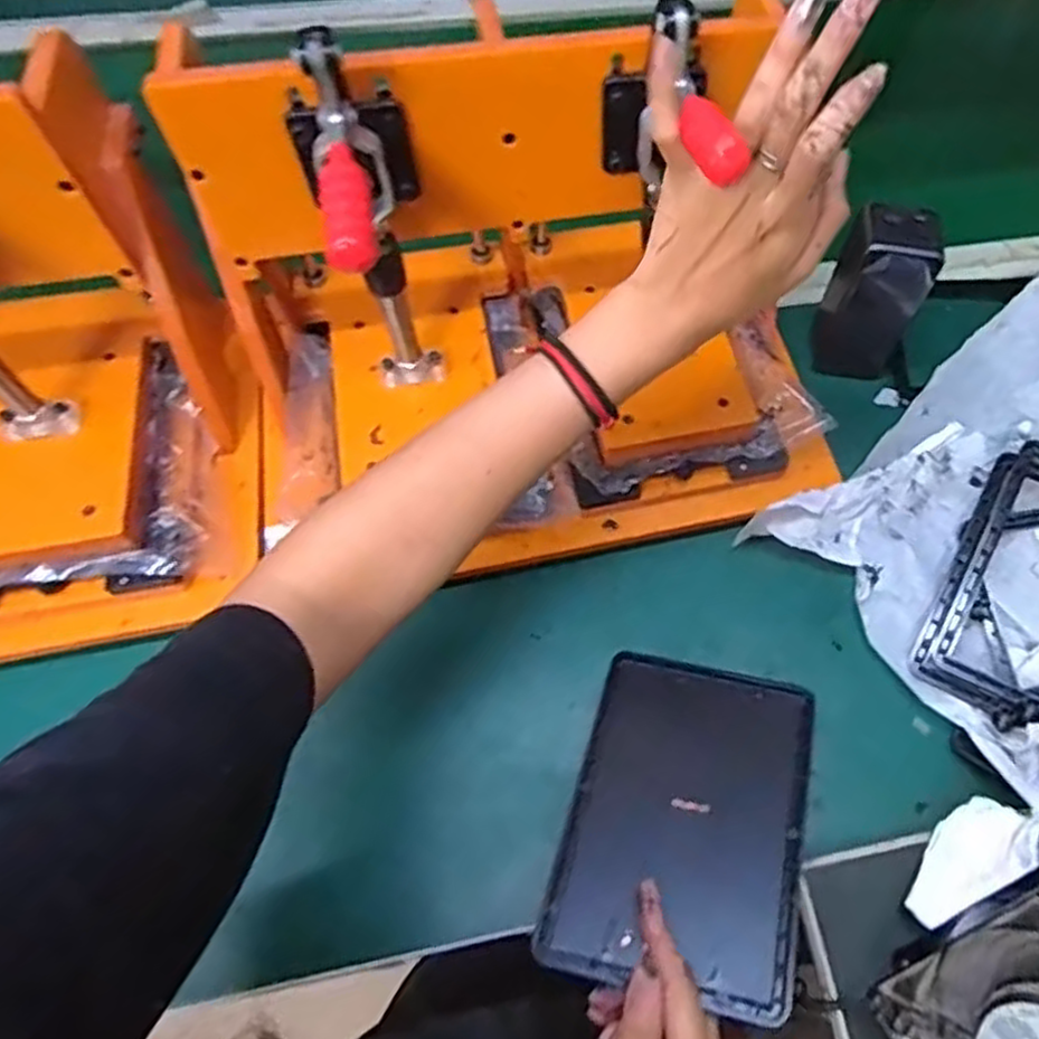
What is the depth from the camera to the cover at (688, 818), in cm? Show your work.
Edge pixels: (705, 666), (613, 988)
Physical size parallel to the image plane ≈ 17.3 cm
Size in the image = √((705 - 613)² + (988 - 666)²) = 335 px
Focal length ≈ 800 px
Depth = focal length × physical size / size in the image = 800 × 17.3 / 335 = 41.3 cm
